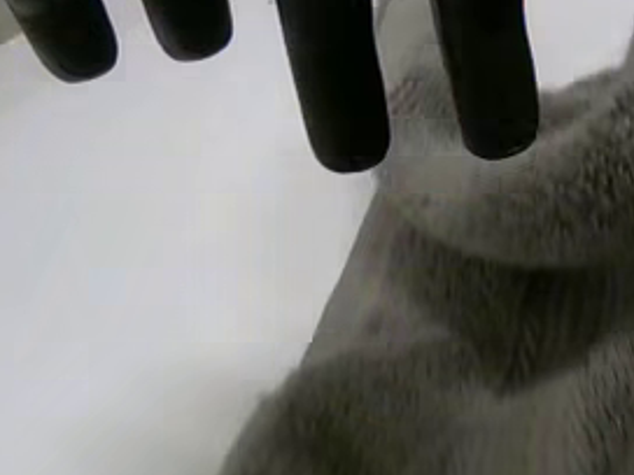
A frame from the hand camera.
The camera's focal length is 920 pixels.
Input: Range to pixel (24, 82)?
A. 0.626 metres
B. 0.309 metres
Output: A
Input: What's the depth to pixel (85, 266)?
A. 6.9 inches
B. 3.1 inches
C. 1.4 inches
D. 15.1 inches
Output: D
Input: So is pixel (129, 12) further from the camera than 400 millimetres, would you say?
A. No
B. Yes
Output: B
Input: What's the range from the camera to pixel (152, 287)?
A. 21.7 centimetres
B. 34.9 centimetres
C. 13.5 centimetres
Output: B
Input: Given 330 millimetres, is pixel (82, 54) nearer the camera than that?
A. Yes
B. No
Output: A
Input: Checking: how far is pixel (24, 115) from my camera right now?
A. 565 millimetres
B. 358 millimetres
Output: A
